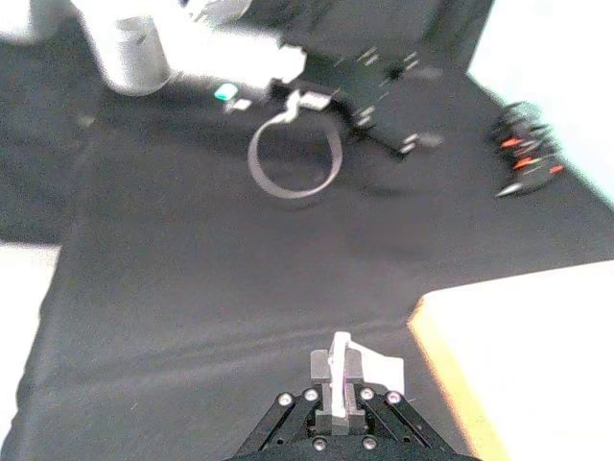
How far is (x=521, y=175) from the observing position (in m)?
0.437

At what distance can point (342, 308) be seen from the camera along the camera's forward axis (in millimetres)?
303

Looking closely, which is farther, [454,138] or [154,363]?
[454,138]

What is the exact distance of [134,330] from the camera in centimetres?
26.5

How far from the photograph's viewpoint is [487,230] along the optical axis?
0.395 meters

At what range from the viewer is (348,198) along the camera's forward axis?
1.294ft

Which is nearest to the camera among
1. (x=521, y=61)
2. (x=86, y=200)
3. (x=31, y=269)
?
(x=86, y=200)

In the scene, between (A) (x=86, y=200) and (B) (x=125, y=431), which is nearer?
(B) (x=125, y=431)

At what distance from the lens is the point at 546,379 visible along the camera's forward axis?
11.25 inches

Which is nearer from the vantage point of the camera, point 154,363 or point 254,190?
point 154,363

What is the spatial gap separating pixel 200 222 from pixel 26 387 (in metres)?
0.171

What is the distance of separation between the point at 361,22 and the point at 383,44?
0.302 feet

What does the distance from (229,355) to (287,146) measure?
0.257 m

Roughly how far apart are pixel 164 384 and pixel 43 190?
1.035m

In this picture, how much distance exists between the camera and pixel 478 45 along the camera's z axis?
0.927 meters

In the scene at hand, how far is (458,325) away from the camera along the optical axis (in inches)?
12.08

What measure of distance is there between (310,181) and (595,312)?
293mm

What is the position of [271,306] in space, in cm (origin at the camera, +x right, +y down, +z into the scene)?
(-2.7, 5.9, 29.5)

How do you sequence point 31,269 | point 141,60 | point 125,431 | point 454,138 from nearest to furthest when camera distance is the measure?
point 125,431 < point 141,60 < point 454,138 < point 31,269

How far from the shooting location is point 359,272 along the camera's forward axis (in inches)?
13.02

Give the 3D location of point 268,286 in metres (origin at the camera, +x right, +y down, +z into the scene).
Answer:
(-0.031, 0.045, 0.306)

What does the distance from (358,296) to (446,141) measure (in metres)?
0.295

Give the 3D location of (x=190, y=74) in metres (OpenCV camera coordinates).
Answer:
(-0.092, -0.124, 0.298)
